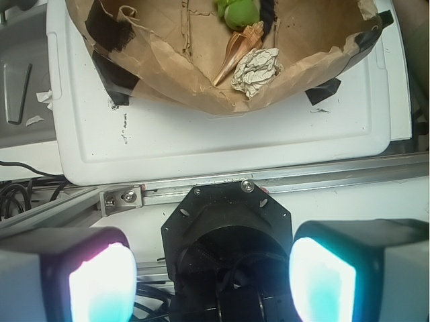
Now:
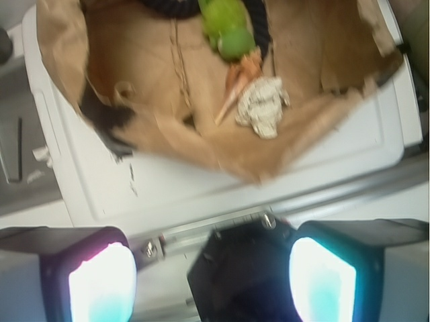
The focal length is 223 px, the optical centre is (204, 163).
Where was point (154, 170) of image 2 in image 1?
[147, 123]
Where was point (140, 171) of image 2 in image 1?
[133, 120]
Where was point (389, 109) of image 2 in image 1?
[380, 100]
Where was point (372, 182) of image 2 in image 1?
[355, 166]
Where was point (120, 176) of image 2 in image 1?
[114, 124]
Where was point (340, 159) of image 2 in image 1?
[326, 140]
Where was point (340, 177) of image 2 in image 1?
[324, 156]
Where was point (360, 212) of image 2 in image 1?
[339, 194]
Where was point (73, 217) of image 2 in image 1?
[63, 156]
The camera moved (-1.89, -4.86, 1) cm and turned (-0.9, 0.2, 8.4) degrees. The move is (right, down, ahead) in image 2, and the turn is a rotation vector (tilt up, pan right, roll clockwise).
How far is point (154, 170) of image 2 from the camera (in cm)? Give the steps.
Match in image 1: (147, 123)
Lens distortion: small
With the camera's turn undone = (147, 123) rotated by (0.9, -0.2, -8.4) degrees = (141, 128)
Parallax in y = 128 - 170 = -42 px
Pixels from centre = 128 - 163 = -35 px
Depth = (focal length * move down - pixels from centre * move ahead) / parallax = (223 * (-4.86) - (-35) * 1) / (-42) = (-1083.78 - (-35)) / (-42) = -1048.78 / (-42) = 25.0 cm
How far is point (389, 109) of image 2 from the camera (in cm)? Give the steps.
Match in image 1: (380, 100)
Lens distortion: too large to triangulate
Depth by eye ≈ 24.8 cm
